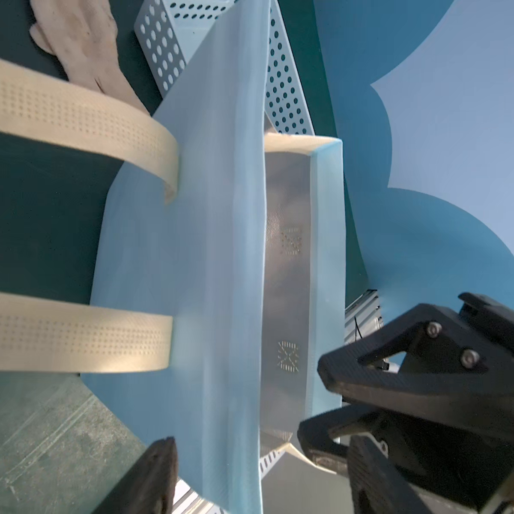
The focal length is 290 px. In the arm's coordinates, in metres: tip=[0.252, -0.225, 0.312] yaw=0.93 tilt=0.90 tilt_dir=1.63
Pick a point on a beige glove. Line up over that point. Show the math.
Beige glove: pixel (75, 27)
Spot straight below the gripper: (225, 422)
Gap right in the picture ≈ -0.012 m
Gap up in the picture ≈ 0.313 m
Picture right, in the arm's axes = (cos(yaw), sin(yaw)) = (cos(0.93), sin(0.93)) = (0.598, 0.802)
Picture up, in the arm's axes = (-sin(yaw), cos(yaw)) = (-0.802, 0.598)
Move = gap right × picture right + gap up × picture up = -0.012 × (0.598, 0.802) + 0.313 × (-0.802, 0.598) = (-0.258, 0.178) m
Target = tip + move = (0.252, -0.225) + (-0.258, 0.178) = (-0.006, -0.047) m
Length of the move = √((-0.258)² + 0.178²) = 0.313 m
Already lined up (within 0.02 m)? 0.313 ≥ 0.02, so no
